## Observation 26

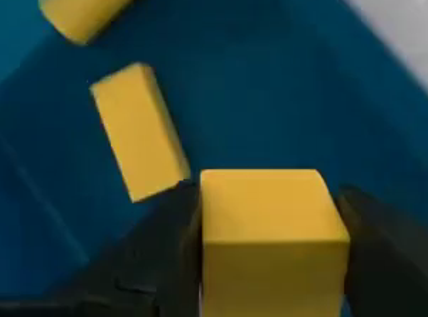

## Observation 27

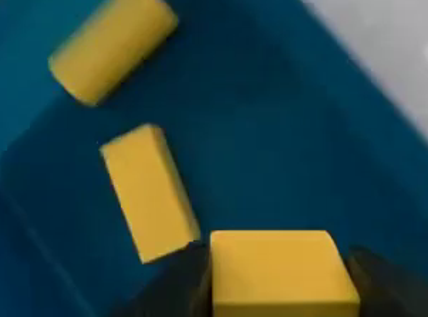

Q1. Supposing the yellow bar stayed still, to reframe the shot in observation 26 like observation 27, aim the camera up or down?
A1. up

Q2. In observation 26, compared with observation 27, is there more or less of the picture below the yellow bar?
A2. more

